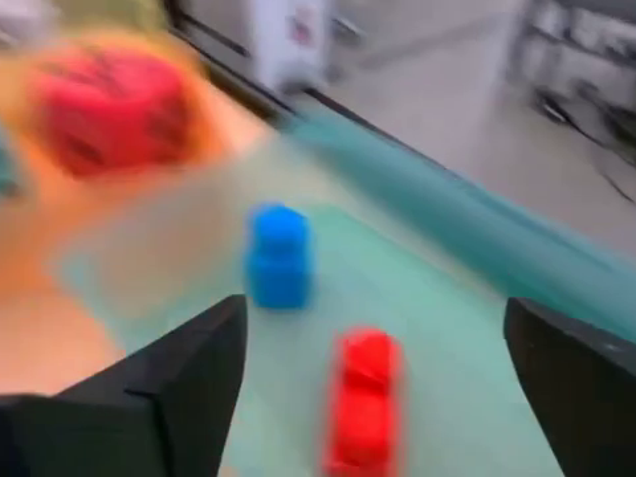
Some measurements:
Q: camera to the blue brick near (278, 259) distance pls
A: 228 mm
Q: camera to the red brick near (365, 386) distance pls
A: 187 mm
Q: camera to the point at (492, 358) distance pls
A: 231 mm
Q: camera to the point at (127, 53) distance pls
A: 304 mm
Q: camera to the point at (293, 178) distance pls
A: 298 mm
